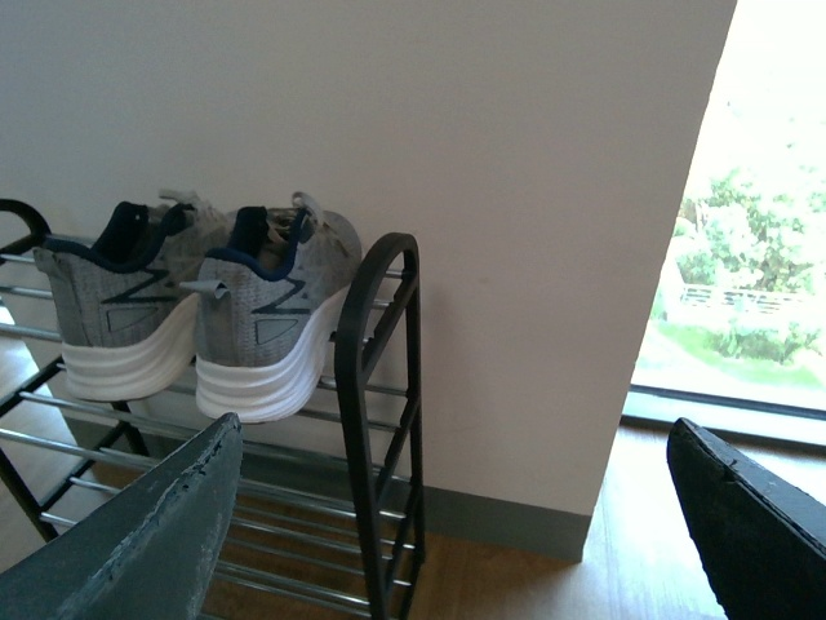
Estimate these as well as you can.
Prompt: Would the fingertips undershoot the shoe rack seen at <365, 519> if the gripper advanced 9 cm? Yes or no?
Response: yes

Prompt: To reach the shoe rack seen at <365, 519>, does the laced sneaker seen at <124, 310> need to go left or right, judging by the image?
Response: right

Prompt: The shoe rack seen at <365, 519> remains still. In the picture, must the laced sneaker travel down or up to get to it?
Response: down

